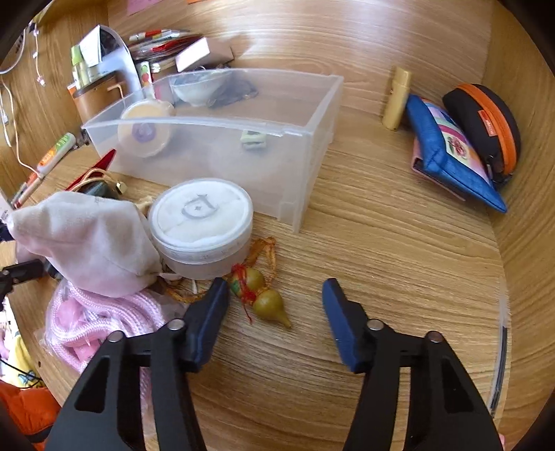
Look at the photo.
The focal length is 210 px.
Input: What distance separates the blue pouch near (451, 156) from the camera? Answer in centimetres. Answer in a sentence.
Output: It's roughly 13.9cm from the lens.
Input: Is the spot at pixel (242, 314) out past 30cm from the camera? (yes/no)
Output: No.
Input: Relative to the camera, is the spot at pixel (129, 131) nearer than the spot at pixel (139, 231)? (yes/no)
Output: No.
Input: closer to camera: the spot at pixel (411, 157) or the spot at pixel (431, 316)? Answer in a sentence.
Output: That's the spot at pixel (431, 316).
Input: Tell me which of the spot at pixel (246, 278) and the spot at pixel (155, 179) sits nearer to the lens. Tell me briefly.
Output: Looks like the spot at pixel (246, 278).
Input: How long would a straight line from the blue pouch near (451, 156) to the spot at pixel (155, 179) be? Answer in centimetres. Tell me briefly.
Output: Around 28.3cm, point to point.
